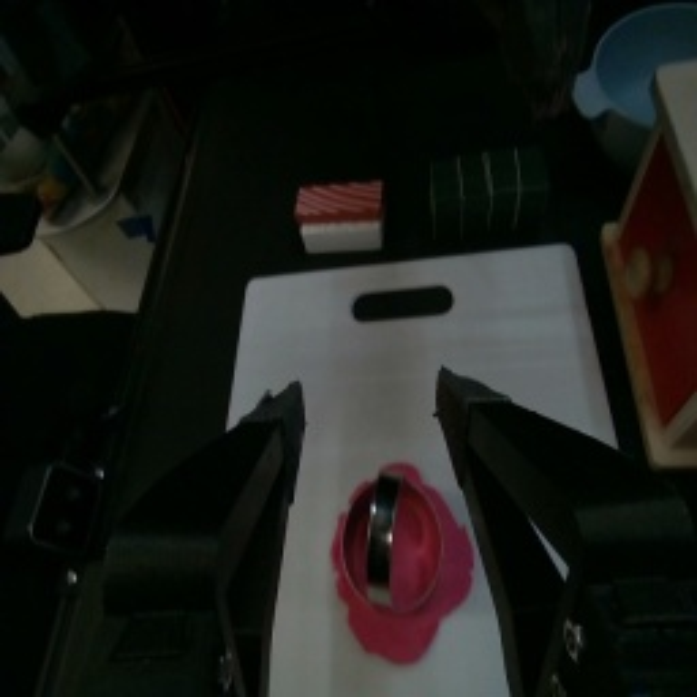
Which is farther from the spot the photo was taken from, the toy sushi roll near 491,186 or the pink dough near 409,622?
the toy sushi roll
